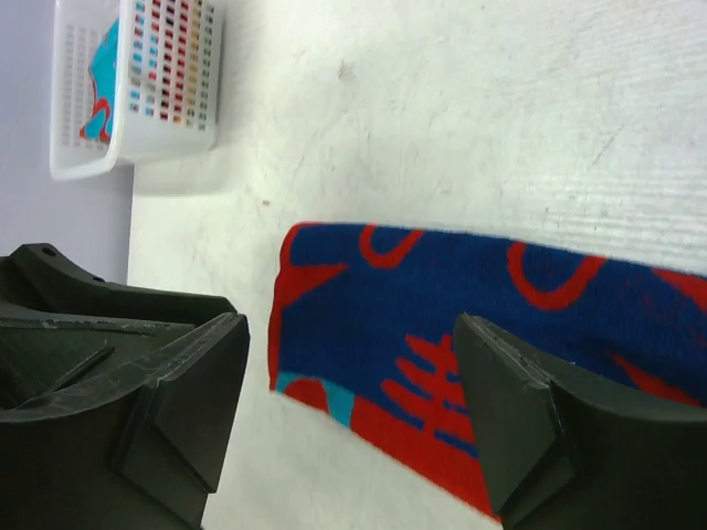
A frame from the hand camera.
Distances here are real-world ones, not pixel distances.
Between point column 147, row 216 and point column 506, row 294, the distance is 55.7 centimeters.
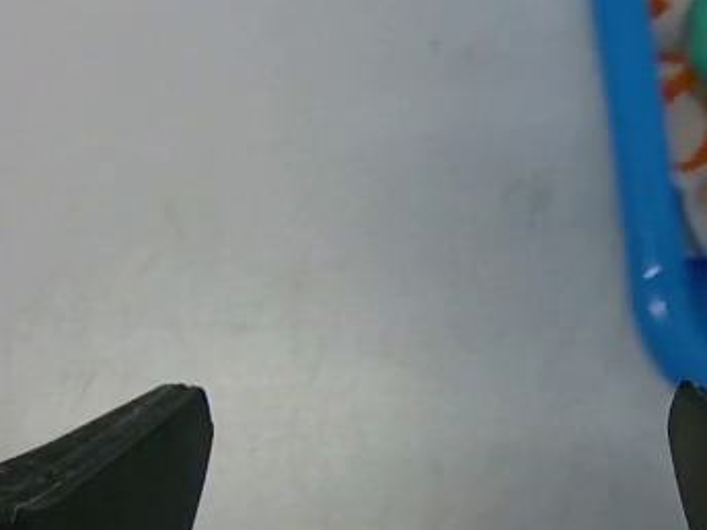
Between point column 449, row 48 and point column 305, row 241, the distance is 11.7 centimeters.
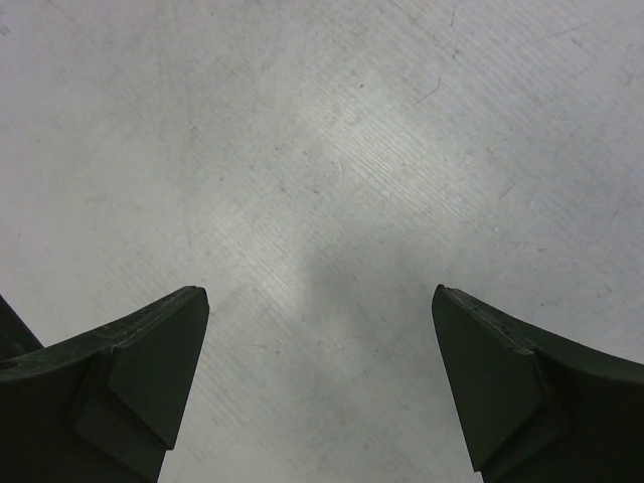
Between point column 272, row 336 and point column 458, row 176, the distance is 14.0 centimeters.
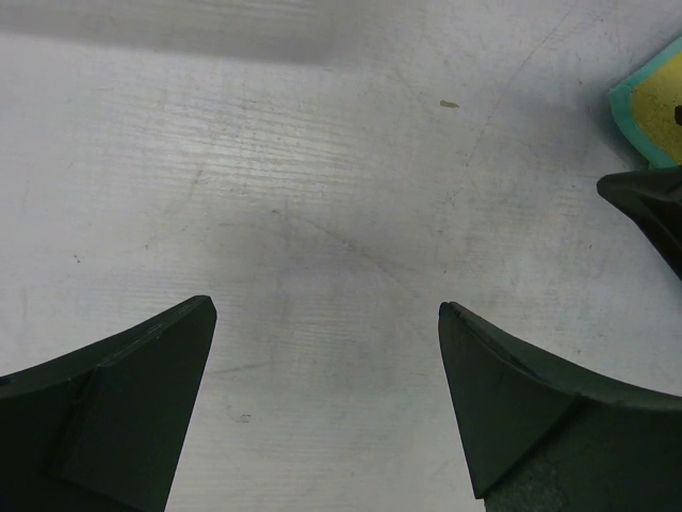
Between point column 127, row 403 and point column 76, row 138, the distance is 19.0 centimeters.
